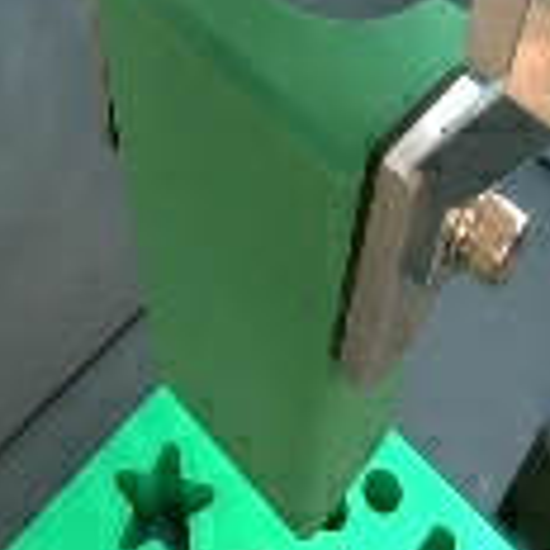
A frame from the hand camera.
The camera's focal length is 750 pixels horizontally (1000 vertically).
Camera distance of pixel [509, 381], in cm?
52.3 cm
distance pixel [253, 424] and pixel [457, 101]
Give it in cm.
8.3 cm
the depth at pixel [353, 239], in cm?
11.9 cm
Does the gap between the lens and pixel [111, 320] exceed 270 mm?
yes
